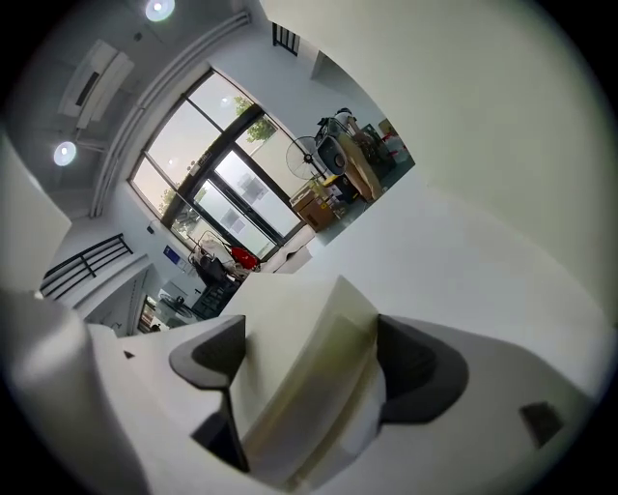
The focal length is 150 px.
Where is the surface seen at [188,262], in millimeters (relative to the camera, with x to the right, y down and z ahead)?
(-2764, 437, 2782)

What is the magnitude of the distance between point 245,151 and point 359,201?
8.112 feet

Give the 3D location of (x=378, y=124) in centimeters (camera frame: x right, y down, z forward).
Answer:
(147.2, -252.9, 238.9)

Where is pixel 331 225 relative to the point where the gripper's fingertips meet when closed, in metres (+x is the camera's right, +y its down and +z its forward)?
(0.376, -0.338, 2.181)

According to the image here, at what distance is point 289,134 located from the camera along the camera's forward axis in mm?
2488

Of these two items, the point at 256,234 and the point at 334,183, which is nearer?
the point at 334,183

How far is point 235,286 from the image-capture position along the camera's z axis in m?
2.15

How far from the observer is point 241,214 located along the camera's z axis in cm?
297.0

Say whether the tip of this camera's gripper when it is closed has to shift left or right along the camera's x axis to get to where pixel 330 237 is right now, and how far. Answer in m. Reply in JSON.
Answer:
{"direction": "right", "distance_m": 0.320}

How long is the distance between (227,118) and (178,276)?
12.447 feet

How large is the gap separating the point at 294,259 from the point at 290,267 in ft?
0.49

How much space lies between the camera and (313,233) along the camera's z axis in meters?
2.58

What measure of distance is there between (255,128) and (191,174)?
5.475 feet

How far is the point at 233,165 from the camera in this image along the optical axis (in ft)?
8.60

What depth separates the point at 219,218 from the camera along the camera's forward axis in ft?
9.56

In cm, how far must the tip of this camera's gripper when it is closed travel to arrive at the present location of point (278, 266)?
260.0

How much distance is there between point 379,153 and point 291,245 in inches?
91.09

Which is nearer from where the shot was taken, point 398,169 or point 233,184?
point 398,169

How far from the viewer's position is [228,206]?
2.86 m

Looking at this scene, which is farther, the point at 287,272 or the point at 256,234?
the point at 256,234

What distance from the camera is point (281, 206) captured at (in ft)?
10.02

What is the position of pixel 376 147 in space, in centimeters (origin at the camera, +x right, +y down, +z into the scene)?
(107.4, -152.9, 194.1)

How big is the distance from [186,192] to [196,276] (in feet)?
6.37

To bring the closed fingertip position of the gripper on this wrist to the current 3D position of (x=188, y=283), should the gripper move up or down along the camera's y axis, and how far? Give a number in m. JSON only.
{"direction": "down", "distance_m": 0.945}

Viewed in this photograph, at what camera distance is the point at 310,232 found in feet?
8.86
